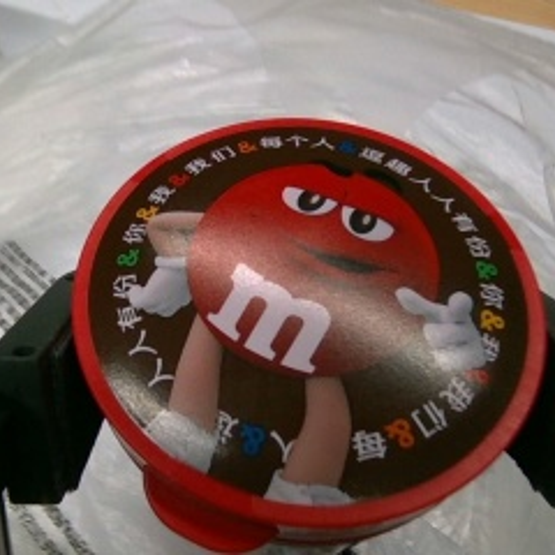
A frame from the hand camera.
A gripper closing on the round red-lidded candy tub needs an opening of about 0.07 meters.
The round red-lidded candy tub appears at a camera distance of 0.07 meters.
